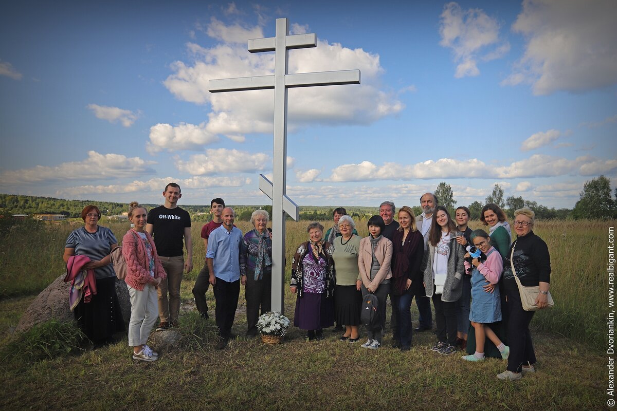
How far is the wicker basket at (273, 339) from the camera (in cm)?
529.3
